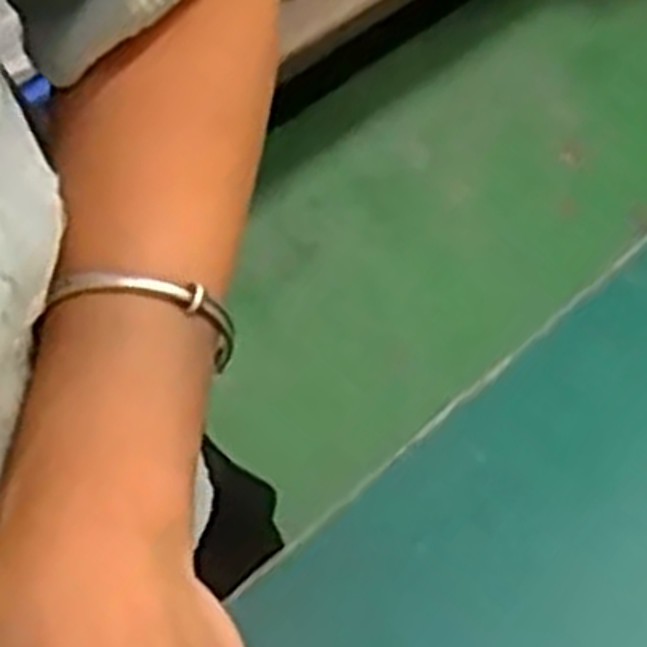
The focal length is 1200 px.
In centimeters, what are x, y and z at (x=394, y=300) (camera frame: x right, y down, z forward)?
(7.2, -2.4, 119.0)

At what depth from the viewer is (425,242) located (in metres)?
1.224

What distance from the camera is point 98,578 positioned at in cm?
29.6

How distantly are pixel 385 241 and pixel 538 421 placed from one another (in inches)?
34.65

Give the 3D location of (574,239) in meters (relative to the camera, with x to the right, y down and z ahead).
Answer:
(0.257, -0.086, 1.212)

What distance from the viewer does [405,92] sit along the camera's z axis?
135.6 cm

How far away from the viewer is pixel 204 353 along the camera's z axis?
0.350m

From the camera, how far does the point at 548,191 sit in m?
1.266

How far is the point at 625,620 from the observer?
32.3 centimetres

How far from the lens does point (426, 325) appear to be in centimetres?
117.4

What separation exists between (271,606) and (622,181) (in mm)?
1032

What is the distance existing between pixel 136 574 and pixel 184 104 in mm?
136

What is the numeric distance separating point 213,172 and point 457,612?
14.5cm

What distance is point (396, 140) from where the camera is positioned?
130.8 cm

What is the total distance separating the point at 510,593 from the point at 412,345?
33.30 inches

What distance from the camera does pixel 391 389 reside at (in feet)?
3.827

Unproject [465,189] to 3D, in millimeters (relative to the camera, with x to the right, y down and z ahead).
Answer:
(152, -144, 1275)
